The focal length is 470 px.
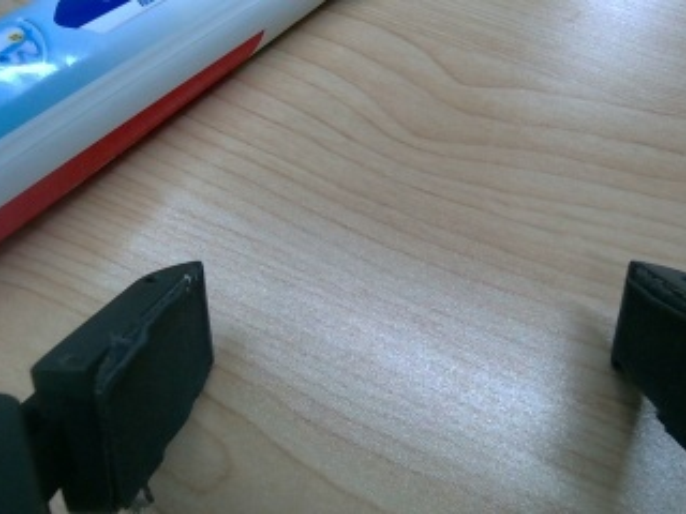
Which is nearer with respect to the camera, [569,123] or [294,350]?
[294,350]

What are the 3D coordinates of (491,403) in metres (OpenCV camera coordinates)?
(0.031, 0.031, 0.096)

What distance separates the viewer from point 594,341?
0.100 metres

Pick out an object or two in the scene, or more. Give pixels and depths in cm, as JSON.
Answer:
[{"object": "tube", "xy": [46, 97], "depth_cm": 10.5}]

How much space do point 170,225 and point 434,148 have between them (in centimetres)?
7.2

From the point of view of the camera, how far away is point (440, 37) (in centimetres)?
14.8

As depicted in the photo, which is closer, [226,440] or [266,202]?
[226,440]

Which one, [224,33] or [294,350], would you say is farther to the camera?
[224,33]

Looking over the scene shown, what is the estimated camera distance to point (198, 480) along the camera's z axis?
9.3 cm

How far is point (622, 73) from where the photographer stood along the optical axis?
0.136m

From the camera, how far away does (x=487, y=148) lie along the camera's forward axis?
126mm

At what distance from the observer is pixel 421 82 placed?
13.9cm

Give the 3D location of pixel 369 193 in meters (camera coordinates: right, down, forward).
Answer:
(0.007, -0.016, 0.122)

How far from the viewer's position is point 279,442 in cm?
9.5

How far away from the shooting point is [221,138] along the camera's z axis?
13.3 centimetres

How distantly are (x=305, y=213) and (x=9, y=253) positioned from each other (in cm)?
7.4

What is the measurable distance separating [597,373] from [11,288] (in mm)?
136

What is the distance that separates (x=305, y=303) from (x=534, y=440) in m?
0.057
